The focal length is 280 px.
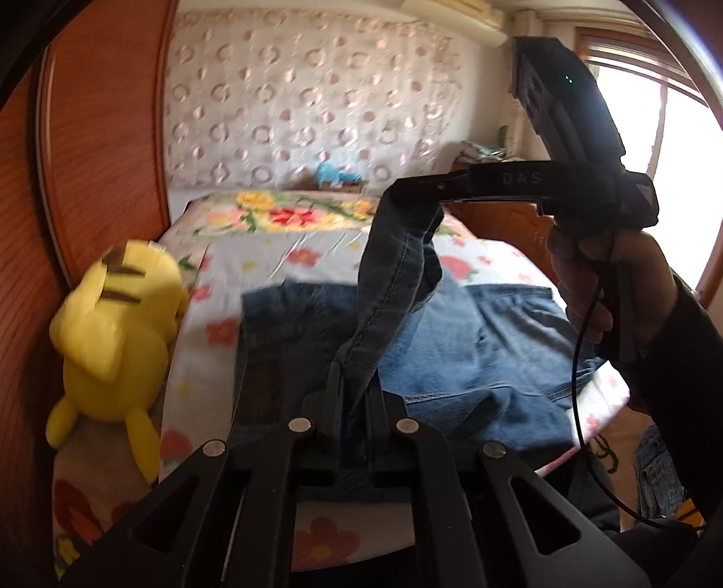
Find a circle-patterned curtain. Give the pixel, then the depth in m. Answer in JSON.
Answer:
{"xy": [294, 104], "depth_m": 1.568}

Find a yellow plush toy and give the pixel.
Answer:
(113, 330)

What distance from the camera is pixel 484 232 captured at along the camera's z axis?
187.2 cm

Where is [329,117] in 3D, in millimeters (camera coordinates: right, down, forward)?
(-186, -1360, 1701)

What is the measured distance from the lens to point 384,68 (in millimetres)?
1489

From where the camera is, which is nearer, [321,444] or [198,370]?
[321,444]

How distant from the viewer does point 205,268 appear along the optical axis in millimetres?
361

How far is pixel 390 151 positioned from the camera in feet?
6.370

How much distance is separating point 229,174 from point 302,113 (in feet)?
2.302

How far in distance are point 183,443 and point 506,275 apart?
569mm

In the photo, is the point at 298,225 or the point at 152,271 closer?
the point at 152,271

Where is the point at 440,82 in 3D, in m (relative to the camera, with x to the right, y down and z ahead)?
(0.664, -1.732, 1.590)

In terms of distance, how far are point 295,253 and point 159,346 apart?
1.066 ft

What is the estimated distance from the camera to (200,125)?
1.469 m

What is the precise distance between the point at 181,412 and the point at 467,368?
27.7 centimetres

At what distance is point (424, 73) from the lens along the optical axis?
153.5 centimetres

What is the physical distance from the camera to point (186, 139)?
4.916 ft

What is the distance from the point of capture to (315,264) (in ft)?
1.335
